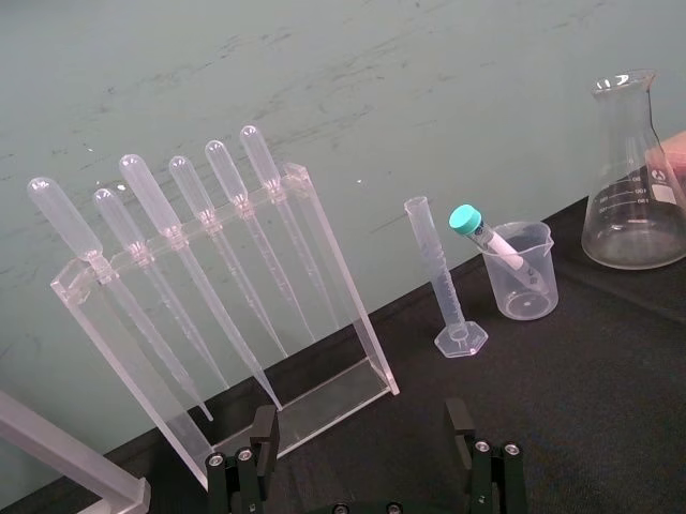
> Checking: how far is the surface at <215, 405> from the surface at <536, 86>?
25.9 inches
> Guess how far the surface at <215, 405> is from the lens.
15.8 inches
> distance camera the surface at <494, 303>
14.1 inches
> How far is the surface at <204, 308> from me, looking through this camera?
23.6 inches
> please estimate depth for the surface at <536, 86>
26.7 inches
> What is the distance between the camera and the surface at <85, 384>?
23.7 inches
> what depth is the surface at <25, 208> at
20.0 inches
